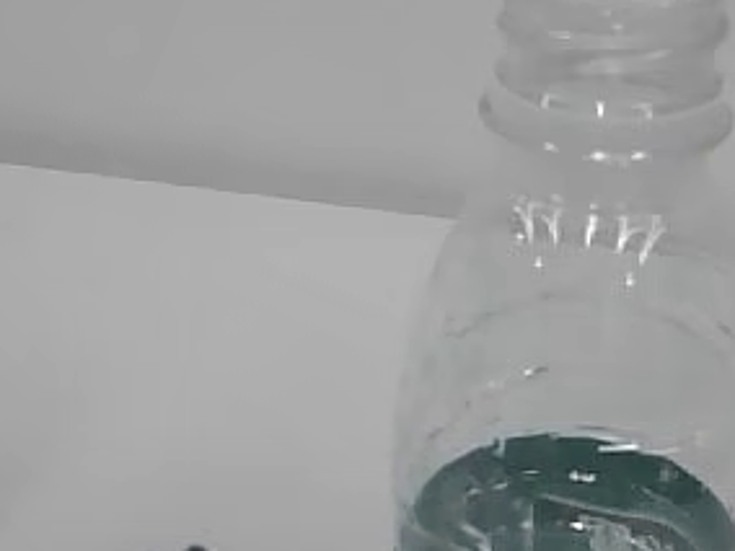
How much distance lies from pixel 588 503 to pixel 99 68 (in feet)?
1.213

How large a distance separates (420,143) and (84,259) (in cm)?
12.5

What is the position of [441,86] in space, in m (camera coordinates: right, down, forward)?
(0.027, -0.068, 0.461)

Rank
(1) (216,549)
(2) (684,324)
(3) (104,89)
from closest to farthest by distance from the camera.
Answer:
1. (1) (216,549)
2. (2) (684,324)
3. (3) (104,89)

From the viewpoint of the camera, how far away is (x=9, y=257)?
1.507 feet

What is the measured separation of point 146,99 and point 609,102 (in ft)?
1.205

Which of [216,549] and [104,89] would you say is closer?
[216,549]

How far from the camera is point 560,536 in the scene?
0.567ft

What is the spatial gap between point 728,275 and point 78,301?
0.714 feet

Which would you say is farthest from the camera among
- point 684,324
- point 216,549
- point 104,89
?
point 104,89

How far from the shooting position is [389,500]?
0.337m

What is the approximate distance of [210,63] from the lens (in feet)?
1.589

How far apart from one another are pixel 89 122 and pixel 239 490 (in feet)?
0.720

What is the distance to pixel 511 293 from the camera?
0.170 meters

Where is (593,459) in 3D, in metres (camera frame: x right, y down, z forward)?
(0.031, 0.025, 0.170)

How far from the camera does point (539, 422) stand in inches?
6.72

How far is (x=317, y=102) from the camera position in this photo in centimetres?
48.0

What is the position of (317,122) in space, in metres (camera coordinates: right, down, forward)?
(-0.018, -0.057, 0.485)

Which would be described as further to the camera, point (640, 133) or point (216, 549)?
point (216, 549)

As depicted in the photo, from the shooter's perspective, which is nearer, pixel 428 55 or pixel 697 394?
pixel 697 394

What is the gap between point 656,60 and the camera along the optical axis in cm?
15.4

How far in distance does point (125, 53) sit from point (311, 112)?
0.235 feet

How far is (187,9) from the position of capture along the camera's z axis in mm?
475
